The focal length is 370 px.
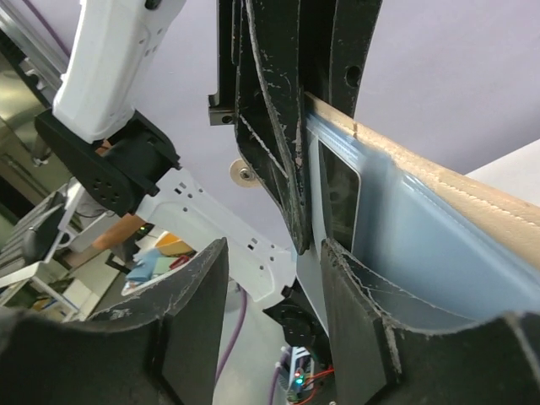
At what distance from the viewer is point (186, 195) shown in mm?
410

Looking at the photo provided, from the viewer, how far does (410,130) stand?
2.126 ft

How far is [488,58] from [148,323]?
0.67m

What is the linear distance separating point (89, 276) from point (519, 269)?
15.460 feet

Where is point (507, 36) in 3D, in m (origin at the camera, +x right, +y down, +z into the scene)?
(0.367, -0.256, 0.550)

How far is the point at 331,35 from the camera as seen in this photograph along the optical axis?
0.15 m

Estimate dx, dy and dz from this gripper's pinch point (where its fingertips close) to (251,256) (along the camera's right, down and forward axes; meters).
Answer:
(-0.022, 0.045, 0.273)

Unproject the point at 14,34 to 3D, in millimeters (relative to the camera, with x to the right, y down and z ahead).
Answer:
(-441, -291, 636)

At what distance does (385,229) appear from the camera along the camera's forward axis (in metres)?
0.12

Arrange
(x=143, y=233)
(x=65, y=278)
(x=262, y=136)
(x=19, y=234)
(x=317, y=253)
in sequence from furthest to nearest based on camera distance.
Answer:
(x=65, y=278) → (x=143, y=233) → (x=19, y=234) → (x=262, y=136) → (x=317, y=253)

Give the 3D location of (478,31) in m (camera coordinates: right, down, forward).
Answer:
(0.323, -0.264, 0.552)

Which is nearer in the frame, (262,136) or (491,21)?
(262,136)

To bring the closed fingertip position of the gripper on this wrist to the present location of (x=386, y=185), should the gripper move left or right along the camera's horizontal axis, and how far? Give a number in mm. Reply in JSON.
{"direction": "right", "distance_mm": 33}

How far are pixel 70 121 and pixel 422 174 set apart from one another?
358mm

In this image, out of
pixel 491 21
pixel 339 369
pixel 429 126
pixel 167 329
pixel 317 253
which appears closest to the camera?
pixel 167 329

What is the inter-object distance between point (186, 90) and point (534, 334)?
0.69 meters

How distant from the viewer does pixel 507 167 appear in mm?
577

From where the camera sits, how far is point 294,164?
15.9 cm

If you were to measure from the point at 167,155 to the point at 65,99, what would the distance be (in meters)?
0.11

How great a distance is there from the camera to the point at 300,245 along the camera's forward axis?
172 millimetres

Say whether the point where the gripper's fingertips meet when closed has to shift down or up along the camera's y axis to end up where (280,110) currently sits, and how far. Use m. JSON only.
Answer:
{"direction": "up", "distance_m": 0.056}

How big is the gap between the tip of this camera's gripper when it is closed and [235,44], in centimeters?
9.5

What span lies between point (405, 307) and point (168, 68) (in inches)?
26.10

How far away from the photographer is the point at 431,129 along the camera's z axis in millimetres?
642

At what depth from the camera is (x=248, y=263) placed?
0.42 m

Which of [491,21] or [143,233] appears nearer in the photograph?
[491,21]

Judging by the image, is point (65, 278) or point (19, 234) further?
point (65, 278)
